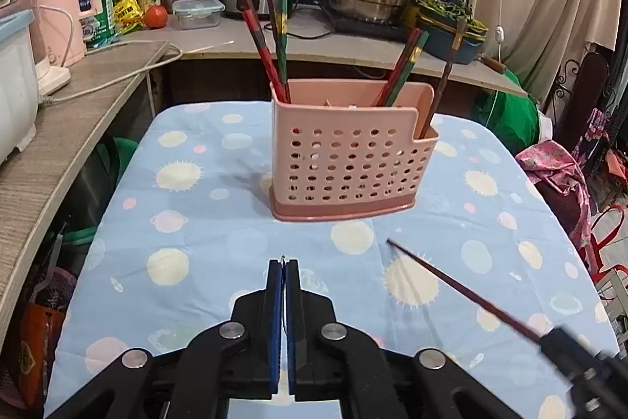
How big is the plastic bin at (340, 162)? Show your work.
Actual size ≈ 16.0 cm
Edges: (353, 79), (353, 218)
Size in the image = 218 - 79 = 139 px
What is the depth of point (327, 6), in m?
0.933
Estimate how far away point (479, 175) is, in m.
0.447
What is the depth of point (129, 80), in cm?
48.5
